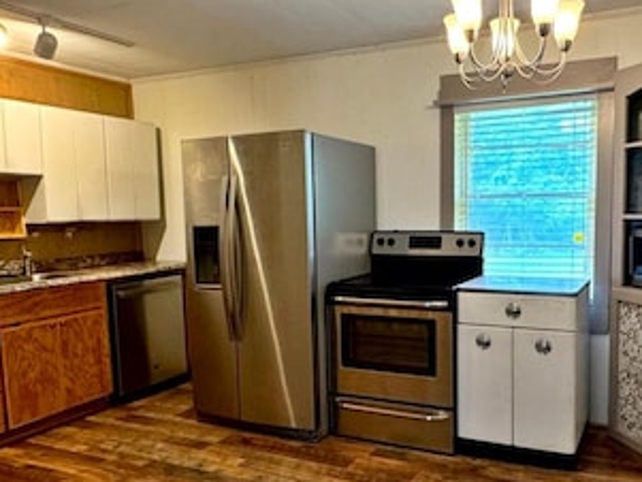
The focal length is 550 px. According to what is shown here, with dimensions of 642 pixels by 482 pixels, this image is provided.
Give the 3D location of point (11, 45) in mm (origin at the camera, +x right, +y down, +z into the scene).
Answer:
(-1999, -1292, 4171)

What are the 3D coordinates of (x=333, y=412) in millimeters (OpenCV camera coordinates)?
(111, 1055, 3370)

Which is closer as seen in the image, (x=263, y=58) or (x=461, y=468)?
(x=461, y=468)

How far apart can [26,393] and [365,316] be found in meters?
2.12

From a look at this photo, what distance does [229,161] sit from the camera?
348cm

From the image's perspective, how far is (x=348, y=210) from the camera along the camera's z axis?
361 centimetres

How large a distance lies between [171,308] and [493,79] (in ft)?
9.65

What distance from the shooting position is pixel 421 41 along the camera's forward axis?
3.71 meters

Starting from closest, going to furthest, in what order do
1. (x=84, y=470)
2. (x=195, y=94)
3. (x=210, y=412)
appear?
(x=84, y=470), (x=210, y=412), (x=195, y=94)

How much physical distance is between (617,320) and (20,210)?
4.01m

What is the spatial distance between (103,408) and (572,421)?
3.13 meters

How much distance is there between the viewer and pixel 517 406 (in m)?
2.74

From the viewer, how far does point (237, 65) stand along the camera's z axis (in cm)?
453

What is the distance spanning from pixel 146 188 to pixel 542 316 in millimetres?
3444

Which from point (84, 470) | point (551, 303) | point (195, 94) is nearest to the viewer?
point (551, 303)

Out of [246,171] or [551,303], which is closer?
[551,303]

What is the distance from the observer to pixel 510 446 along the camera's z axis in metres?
2.77

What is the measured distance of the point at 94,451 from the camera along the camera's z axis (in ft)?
11.1

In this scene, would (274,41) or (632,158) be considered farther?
(274,41)

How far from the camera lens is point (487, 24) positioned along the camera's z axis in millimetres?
3336

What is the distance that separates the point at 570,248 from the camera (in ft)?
10.8

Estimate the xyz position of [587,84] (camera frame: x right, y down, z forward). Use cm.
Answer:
(159, -92, 310)

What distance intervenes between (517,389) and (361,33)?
2.41m
